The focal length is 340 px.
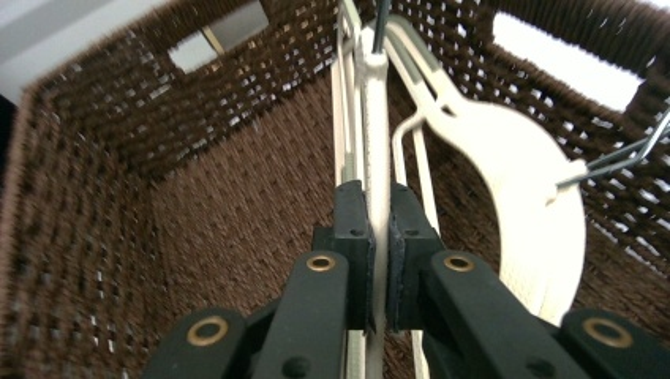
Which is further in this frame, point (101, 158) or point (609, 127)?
point (101, 158)

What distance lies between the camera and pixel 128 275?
0.21 metres

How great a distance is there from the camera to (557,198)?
10.8 centimetres

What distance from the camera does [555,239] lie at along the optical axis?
100mm

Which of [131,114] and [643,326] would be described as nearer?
[643,326]

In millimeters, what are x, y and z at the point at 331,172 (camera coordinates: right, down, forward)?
(-2, -12, 263)

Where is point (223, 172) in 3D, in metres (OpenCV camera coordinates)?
(-0.094, -0.013, 0.292)

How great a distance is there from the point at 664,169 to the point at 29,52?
145.3cm

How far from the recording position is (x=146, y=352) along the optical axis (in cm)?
19.1

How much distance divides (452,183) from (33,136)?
25.7 cm

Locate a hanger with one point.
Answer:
[375,119]

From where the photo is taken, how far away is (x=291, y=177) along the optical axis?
0.27 meters

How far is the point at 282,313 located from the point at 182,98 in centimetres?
26.3

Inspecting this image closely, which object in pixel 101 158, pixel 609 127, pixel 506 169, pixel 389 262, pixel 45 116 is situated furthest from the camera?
pixel 101 158

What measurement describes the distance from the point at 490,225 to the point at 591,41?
111 mm

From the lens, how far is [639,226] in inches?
6.90

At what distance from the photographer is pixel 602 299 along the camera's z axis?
0.18 meters

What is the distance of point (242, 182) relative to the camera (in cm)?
28.2

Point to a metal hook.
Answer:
(624,155)
